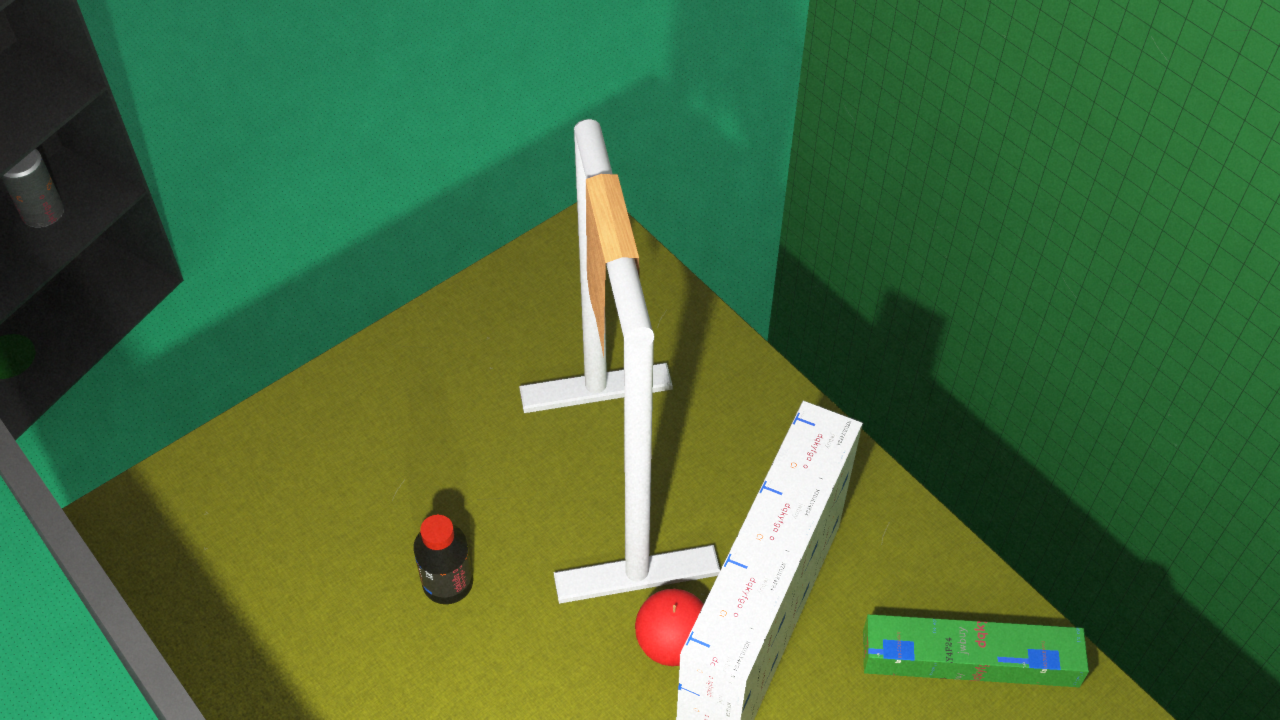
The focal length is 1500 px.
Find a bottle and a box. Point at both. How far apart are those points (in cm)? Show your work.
Bottle: at (443, 560), depth: about 138.9 cm
Box: at (769, 570), depth: about 126.0 cm
Gap in the image plane: about 29.2 cm
Depth gap = 138.9 - 126.0 = 12.9 cm
Straight-line distance = sqrt(gap in the image plane^2 + depth gap^2) = sqrt(29.2^2 + 12.9^2) = 31.9 cm
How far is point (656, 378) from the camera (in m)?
1.59
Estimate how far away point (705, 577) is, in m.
1.47
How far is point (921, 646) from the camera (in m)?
1.39
